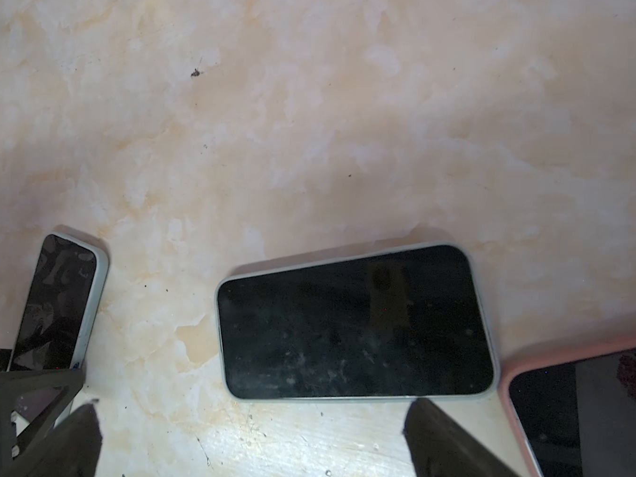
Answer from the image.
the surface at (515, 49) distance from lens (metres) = 0.200
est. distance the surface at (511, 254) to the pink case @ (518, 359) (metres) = 0.049
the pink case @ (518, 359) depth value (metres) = 0.181
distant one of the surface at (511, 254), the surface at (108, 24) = surface at (108, 24)
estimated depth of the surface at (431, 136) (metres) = 0.202
